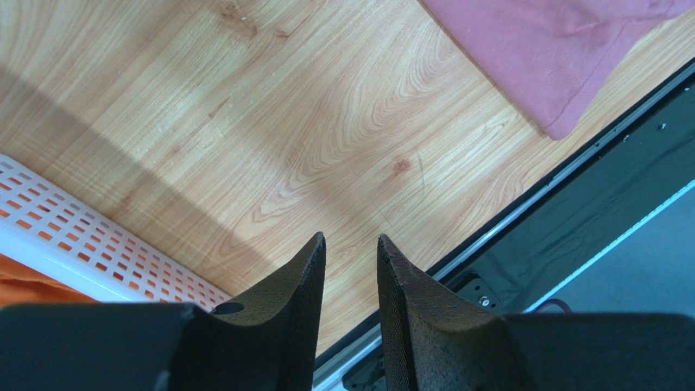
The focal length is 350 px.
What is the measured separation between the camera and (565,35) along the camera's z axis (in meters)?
0.293

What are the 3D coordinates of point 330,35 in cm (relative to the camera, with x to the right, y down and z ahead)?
(-1.5, -11.7, 25.1)

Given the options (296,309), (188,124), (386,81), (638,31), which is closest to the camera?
(296,309)

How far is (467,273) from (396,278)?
0.315 metres

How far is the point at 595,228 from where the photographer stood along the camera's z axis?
0.397m

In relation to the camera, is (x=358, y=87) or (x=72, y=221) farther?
(x=358, y=87)

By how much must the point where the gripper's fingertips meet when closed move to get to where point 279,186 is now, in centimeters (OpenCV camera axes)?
(-5.9, -2.9, 14.1)

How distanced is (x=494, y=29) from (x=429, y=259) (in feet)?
0.715

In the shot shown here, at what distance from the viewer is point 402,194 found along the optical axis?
1.057 feet

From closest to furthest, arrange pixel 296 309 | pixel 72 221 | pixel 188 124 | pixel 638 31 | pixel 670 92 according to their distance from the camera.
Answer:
pixel 296 309
pixel 72 221
pixel 188 124
pixel 638 31
pixel 670 92

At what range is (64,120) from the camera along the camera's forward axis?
0.766 ft

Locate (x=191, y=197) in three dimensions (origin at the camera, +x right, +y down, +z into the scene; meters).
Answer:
(-0.127, -0.001, 0.277)

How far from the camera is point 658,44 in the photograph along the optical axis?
0.318 metres

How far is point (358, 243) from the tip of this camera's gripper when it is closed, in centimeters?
18.6

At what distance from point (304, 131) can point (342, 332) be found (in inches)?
8.80

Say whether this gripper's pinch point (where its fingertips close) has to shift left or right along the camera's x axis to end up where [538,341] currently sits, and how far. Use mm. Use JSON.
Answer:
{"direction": "right", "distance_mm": 17}

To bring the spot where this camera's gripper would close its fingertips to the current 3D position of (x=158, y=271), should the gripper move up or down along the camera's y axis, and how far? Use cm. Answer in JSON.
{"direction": "down", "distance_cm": 3.3}

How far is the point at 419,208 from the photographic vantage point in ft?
1.094

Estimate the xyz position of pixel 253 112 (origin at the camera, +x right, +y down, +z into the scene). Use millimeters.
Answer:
(-73, -64, 261)

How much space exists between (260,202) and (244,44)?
12.1 cm

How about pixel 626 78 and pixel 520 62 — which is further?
pixel 626 78

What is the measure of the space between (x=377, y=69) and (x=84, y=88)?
20.1 cm

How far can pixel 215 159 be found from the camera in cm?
26.9

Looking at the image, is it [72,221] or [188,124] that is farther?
[188,124]

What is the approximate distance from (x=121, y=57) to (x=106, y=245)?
122 millimetres

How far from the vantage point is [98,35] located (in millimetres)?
218

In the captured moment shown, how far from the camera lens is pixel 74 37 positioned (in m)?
0.216
